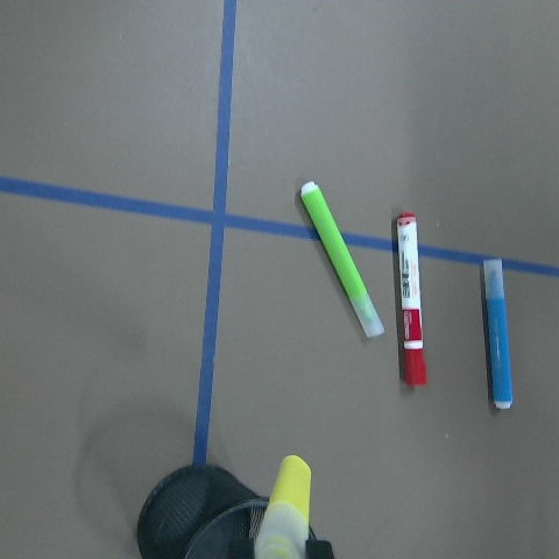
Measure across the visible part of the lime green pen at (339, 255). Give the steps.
Real size ≈ 13.5 cm
Endpoints: (306, 184), (376, 335)
Size in the image = sqrt((376 - 306)^2 + (335 - 184)^2) = 166 px
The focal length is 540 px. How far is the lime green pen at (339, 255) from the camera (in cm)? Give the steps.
Distance = focal length * real size / size in the image = 540 * 13.5 / 166 = 43.9 cm
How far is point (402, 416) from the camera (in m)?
0.457
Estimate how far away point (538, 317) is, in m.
0.527
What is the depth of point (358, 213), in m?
0.456
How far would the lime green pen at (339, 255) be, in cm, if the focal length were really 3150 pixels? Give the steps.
Distance = focal length * real size / size in the image = 3150 * 13.5 / 166 = 256.2 cm
